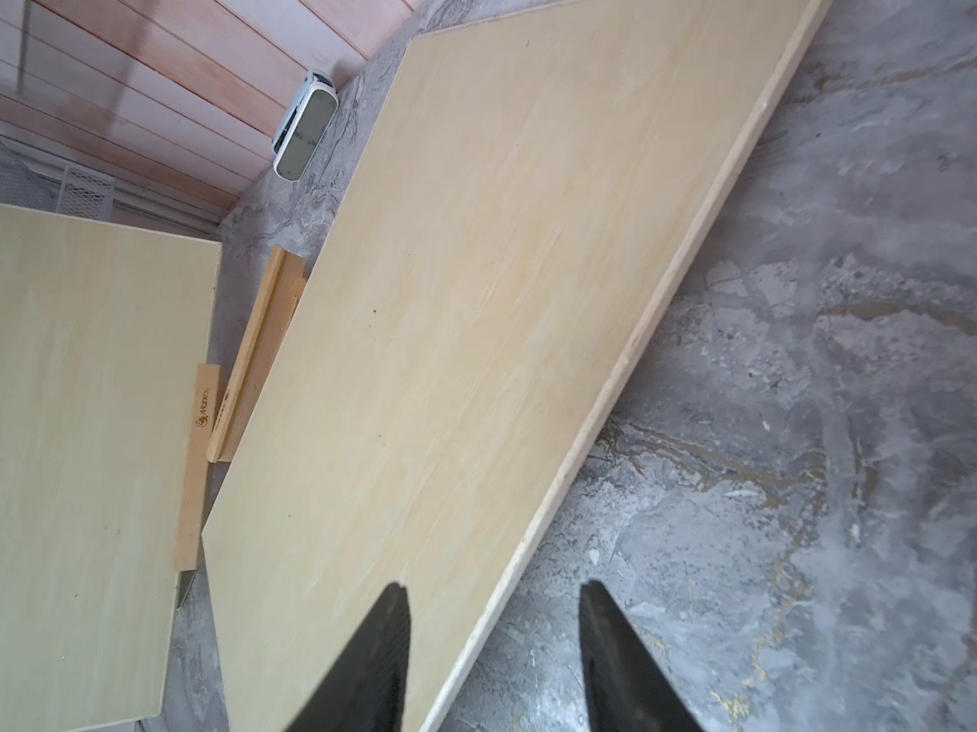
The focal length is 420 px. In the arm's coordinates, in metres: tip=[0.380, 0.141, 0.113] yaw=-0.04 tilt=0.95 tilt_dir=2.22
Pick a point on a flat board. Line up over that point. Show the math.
Flat board: pixel (472, 323)
Where the gripper would land: (664, 548)
Error right in the picture ≈ -0.068 m
Error up in the picture ≈ 0.091 m
Picture right, in the arm's axes = (cos(yaw), sin(yaw)) = (cos(-0.04), sin(-0.04)) = (0.999, -0.040)
Picture up, in the arm's axes = (-sin(yaw), cos(yaw)) = (0.040, 0.999)
Move = error right × picture right + error up × picture up = -0.068 × (0.999, -0.040) + 0.091 × (0.040, 0.999) = (-0.064, 0.094) m
Goal = tip + move = (0.380, 0.141) + (-0.064, 0.094) = (0.316, 0.235) m
Distance to move = √((-0.064)² + 0.094²) = 0.114 m
Already lined up (within 0.02 m)? 0.114 ≥ 0.02, so no
